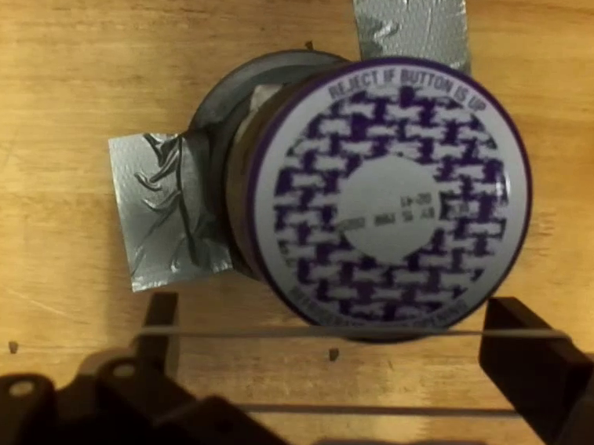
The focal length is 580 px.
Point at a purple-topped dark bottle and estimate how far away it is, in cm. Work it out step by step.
Pixel: (380, 183)
Opposite edges: (377, 327), (379, 59)
Span in the image = sqrt((379 - 377)^2 + (327 - 59)^2) = 268 px
Real span: about 6.4 cm
Depth = focal length * real span / span in the image = 580 * 6.4 / 268 = 13.9 cm
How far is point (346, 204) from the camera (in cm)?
13.7
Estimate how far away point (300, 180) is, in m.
0.14
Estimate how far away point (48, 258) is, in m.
0.27
